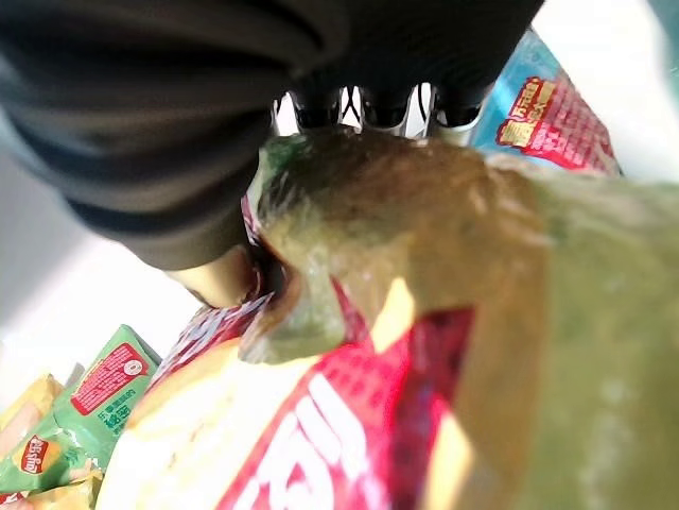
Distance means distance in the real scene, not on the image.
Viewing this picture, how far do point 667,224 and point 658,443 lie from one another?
37mm

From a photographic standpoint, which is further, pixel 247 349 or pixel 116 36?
pixel 247 349

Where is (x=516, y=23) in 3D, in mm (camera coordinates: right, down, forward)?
(37, -47, 63)

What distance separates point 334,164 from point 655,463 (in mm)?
80

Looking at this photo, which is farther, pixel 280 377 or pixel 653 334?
pixel 280 377

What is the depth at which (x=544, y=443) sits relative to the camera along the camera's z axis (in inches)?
1.80

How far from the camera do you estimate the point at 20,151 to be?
0.047 metres

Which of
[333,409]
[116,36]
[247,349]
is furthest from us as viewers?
[247,349]

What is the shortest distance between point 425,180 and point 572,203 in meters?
0.028

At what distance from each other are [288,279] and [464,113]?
0.224 ft

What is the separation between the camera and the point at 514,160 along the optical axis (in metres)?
0.080

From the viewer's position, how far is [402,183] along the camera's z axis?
0.077 m

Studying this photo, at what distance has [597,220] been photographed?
0.060 metres

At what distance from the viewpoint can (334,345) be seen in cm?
6.2

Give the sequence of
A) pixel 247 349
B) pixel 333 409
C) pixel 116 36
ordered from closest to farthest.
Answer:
1. pixel 116 36
2. pixel 333 409
3. pixel 247 349

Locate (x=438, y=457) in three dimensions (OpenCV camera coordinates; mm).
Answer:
(16, 26, 48)

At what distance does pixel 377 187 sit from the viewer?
0.256 feet

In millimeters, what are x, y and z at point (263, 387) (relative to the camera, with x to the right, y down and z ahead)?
(-12, 24, 69)

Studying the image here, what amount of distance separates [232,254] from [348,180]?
0.115 feet

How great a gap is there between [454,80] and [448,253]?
0.143ft

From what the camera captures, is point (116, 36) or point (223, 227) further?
point (223, 227)

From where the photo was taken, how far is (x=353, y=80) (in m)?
0.073

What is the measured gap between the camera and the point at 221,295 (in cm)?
9.4
